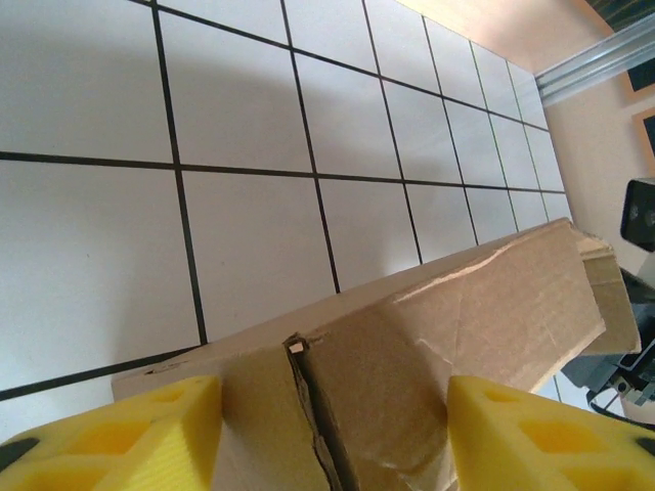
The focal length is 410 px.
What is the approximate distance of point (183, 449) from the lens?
0.073 m

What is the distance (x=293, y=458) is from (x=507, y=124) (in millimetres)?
548

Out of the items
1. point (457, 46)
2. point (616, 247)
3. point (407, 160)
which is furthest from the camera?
point (616, 247)

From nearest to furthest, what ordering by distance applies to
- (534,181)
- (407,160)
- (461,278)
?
(461,278) < (407,160) < (534,181)

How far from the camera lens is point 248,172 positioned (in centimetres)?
25.4

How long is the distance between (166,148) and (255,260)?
8.0cm

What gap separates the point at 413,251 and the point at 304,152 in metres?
0.127

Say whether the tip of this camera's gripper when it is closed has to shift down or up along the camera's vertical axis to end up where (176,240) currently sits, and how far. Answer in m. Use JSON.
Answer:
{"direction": "up", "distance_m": 0.038}

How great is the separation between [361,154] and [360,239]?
0.238 feet

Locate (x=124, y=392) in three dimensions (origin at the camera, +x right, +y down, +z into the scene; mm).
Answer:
(-86, 61, 171)

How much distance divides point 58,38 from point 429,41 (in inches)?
14.37

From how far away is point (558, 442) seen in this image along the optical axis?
72 millimetres

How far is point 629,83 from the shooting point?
22.88 inches

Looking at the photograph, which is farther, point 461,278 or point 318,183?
point 318,183

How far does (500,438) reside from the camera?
6.7 centimetres

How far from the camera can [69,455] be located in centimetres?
6.0

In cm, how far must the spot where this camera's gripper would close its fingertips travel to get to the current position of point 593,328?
12.0

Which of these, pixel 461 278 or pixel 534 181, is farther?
pixel 534 181

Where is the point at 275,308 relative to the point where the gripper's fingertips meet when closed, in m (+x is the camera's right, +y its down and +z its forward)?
(-0.032, 0.003, 0.152)

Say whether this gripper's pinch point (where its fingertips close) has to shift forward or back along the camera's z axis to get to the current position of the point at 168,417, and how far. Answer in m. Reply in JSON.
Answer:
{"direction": "back", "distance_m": 0.023}

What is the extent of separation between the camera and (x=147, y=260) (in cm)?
20.4

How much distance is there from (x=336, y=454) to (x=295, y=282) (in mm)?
186

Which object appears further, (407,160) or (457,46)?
(457,46)

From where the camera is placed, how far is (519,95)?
57.8 cm

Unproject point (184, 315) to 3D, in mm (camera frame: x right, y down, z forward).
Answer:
(-73, 35, 210)

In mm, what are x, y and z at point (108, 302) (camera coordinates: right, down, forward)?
(-102, 26, 189)

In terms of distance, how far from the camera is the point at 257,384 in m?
0.083
